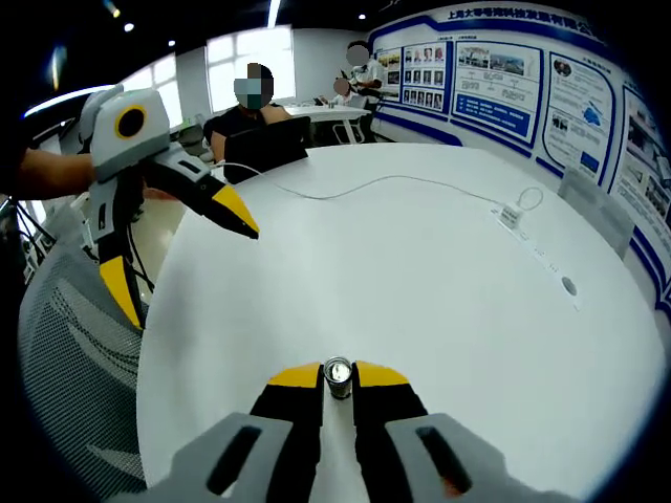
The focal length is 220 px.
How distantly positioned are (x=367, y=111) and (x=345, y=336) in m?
2.171

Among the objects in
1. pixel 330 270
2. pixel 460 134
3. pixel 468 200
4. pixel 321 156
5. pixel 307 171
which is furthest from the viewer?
pixel 460 134

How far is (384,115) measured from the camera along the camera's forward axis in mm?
3450

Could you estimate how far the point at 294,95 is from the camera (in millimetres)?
3332

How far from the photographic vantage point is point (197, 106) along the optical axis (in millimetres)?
2771

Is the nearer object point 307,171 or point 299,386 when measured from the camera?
point 299,386

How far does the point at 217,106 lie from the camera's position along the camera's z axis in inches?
116.46

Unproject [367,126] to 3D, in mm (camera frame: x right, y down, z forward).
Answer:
(304, -1443, 2071)

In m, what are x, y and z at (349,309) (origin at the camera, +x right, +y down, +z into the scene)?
(0.010, 0.049, 0.210)

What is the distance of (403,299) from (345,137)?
87.12 inches

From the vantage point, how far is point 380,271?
246mm

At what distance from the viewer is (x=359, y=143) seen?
2155 millimetres

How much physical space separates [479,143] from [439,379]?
2.619 m

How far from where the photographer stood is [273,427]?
5.0 cm

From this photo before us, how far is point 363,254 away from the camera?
0.878ft

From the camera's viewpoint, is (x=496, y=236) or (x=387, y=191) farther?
(x=387, y=191)

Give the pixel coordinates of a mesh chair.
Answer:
[73,347]

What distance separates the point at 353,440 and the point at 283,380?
0.097 meters
